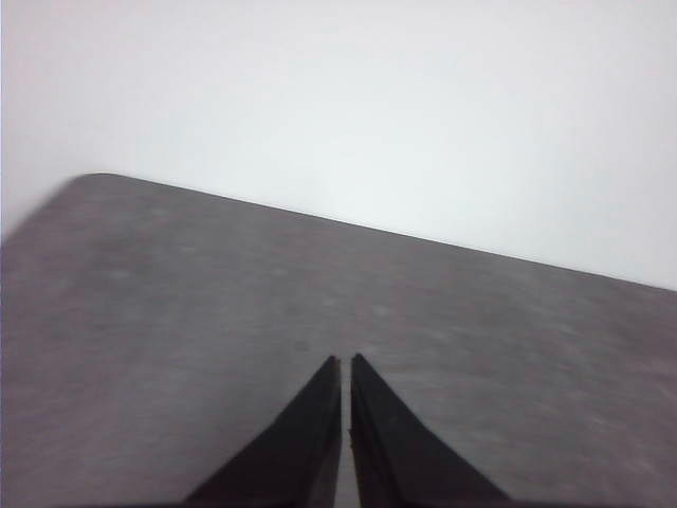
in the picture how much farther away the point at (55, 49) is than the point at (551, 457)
13.3 centimetres.
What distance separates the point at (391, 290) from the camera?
63.9 centimetres.
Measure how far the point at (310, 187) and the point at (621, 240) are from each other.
51.1 centimetres.
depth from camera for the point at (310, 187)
72.0 centimetres.
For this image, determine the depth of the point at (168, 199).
69.0 centimetres.
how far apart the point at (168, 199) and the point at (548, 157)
55.1 centimetres.
